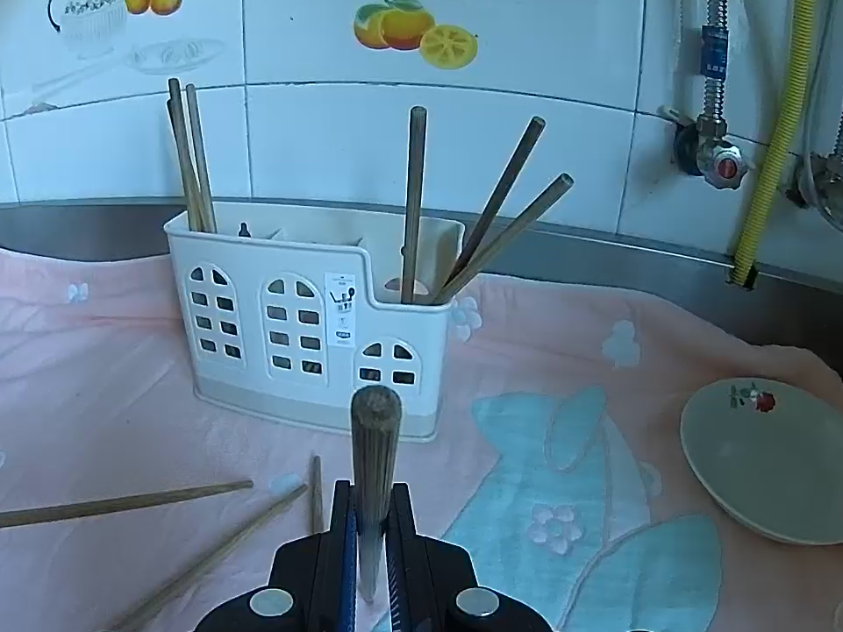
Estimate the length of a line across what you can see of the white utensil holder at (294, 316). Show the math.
Real span ~ 15.5 cm
Opposite edges: (291, 422), (314, 207)
Apparent span = sqrt((314 - 291)**2 + (422 - 207)**2) = 216 px
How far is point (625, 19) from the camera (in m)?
0.319
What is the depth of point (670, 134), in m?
0.358
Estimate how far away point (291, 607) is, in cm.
7.2
